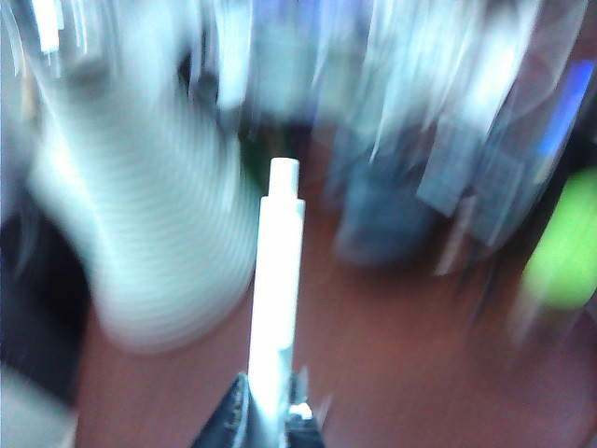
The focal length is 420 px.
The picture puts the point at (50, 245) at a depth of 49.1 centimetres.
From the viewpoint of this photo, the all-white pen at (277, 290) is 9.8 centimetres away.
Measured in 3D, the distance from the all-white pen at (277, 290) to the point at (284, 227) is 1.5 centimetres.
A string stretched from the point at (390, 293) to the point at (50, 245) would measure 38.7 centimetres.
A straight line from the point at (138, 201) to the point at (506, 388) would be 34.1 centimetres long.
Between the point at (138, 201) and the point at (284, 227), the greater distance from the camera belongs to the point at (138, 201).
